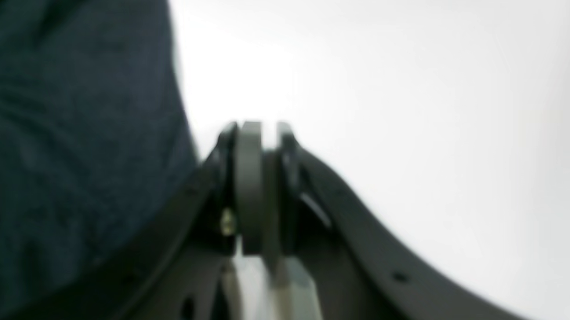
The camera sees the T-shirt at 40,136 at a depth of 13 cm.
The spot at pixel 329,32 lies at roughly 12 cm from the camera.
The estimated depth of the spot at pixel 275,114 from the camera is 12 cm.
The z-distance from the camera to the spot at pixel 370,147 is 11 cm.
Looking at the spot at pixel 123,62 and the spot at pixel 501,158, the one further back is the spot at pixel 123,62.
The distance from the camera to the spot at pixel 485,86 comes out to 11 cm.
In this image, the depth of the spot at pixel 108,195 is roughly 13 cm.
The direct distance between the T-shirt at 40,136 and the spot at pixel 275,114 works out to 10 cm.
